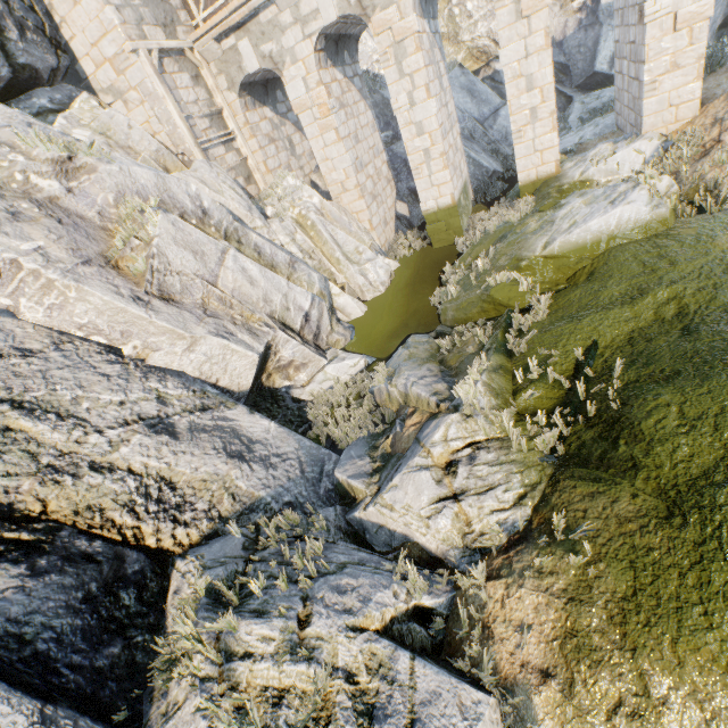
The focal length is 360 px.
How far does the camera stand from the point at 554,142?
10086mm

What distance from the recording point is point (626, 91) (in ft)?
34.3

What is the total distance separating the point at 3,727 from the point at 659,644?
5378 millimetres

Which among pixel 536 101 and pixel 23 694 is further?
pixel 536 101

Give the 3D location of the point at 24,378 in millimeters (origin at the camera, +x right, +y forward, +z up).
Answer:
(-4970, 5328, -208)

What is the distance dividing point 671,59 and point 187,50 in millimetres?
12832

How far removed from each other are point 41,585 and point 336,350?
6.94m

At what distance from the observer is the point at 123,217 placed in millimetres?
7160

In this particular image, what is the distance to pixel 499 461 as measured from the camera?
16.0 feet

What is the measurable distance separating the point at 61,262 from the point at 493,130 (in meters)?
19.2

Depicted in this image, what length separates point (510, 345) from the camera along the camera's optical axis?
20.3 ft

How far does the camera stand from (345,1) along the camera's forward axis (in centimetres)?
953

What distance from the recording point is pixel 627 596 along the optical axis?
344 cm

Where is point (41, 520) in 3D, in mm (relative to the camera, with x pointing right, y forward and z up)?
(-3845, 4340, -1865)

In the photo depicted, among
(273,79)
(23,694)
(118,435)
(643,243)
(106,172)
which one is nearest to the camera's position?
(23,694)

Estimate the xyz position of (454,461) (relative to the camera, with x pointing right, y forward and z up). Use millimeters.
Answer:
(1261, 5074, -1356)

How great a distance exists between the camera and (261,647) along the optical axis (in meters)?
3.43

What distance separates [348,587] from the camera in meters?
4.11

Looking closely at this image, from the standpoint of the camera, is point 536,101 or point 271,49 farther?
point 271,49

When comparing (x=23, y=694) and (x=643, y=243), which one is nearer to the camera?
(x=23, y=694)

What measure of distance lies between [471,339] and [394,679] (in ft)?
18.1

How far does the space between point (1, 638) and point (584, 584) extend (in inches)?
219

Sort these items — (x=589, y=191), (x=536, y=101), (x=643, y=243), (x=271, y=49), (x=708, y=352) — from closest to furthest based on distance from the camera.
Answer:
(x=708, y=352) → (x=643, y=243) → (x=589, y=191) → (x=536, y=101) → (x=271, y=49)
